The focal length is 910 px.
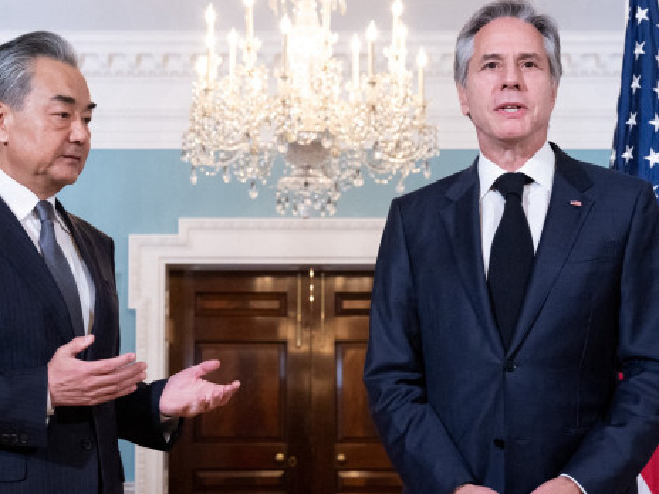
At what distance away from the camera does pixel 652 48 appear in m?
3.17

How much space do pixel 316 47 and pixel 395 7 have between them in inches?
15.5

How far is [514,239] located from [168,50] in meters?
4.31

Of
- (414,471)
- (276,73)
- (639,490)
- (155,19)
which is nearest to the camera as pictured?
(414,471)

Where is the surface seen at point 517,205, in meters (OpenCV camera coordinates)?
(0.36, -0.08, 1.76)

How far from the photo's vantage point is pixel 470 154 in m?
5.71

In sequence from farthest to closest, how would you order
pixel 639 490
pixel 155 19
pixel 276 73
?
1. pixel 155 19
2. pixel 276 73
3. pixel 639 490

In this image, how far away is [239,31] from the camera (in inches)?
216

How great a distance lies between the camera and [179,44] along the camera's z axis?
18.5 feet

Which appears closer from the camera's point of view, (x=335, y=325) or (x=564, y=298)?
(x=564, y=298)

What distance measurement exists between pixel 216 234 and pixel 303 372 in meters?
1.07

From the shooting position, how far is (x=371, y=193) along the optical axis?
5.69 meters

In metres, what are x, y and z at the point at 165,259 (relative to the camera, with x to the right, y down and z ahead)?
(-1.02, 0.07, 5.62)

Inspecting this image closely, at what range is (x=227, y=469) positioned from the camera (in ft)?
19.1

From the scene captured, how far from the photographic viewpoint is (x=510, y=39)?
180 cm

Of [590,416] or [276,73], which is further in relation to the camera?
[276,73]

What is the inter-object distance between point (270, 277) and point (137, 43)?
1.70m

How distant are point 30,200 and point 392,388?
31.0 inches

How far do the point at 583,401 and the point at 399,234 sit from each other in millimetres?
469

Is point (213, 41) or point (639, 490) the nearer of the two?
point (639, 490)

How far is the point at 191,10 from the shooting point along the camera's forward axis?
17.3 ft

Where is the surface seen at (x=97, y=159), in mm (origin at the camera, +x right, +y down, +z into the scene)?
(-1448, -545, 5642)

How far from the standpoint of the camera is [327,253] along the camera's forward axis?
18.6 ft
